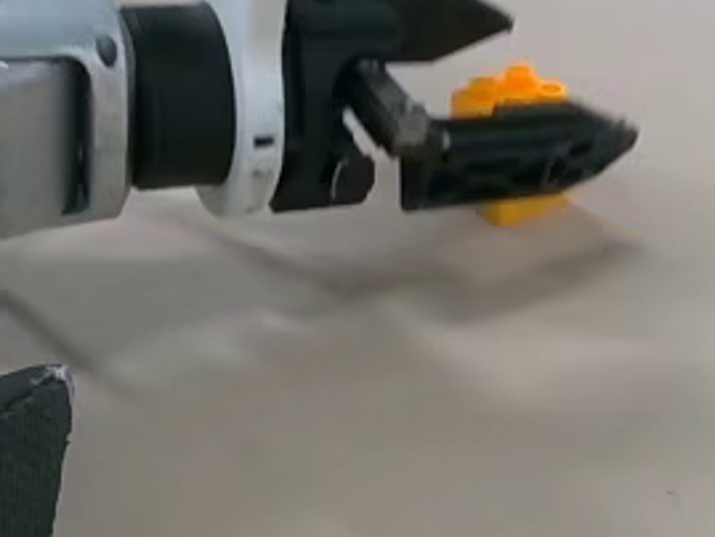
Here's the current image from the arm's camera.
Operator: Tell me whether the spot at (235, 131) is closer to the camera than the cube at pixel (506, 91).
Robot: Yes
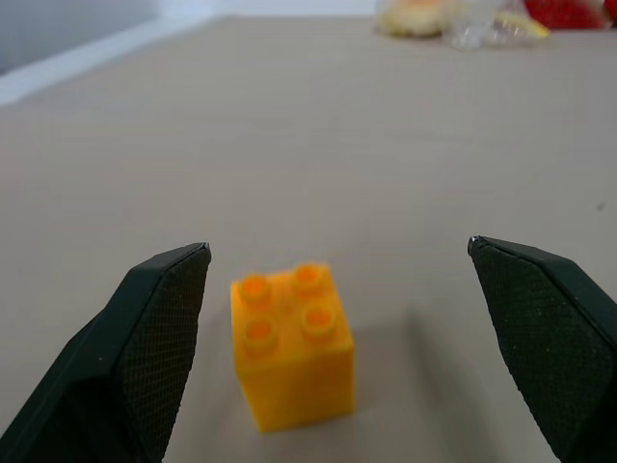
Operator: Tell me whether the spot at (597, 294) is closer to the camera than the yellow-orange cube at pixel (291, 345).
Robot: Yes
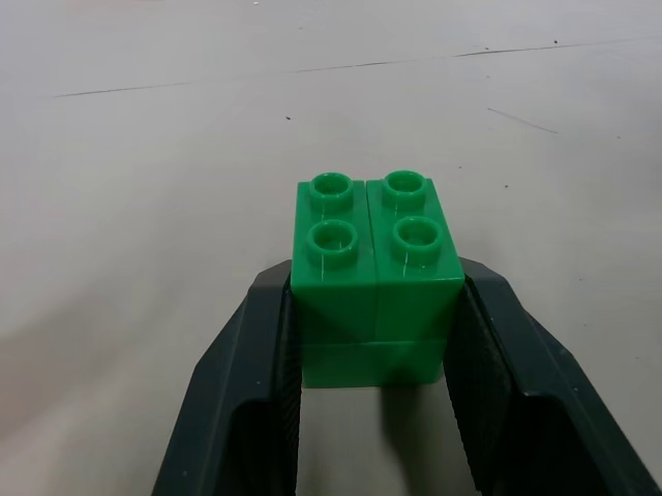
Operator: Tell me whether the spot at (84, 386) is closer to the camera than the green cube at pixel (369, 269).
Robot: No
